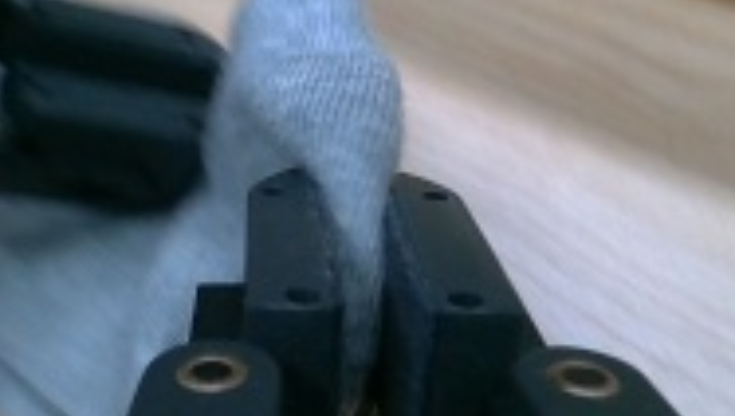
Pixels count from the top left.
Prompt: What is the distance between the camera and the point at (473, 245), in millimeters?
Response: 86 mm, roughly.

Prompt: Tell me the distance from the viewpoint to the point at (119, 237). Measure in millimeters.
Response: Maybe 142 mm.

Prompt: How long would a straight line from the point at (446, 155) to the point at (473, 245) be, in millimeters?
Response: I get 76 mm.

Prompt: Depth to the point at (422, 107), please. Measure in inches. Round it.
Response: 7 in from the camera.

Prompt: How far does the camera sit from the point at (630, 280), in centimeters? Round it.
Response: It's roughly 14 cm from the lens.

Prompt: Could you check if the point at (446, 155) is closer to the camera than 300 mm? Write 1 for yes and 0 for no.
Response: 1

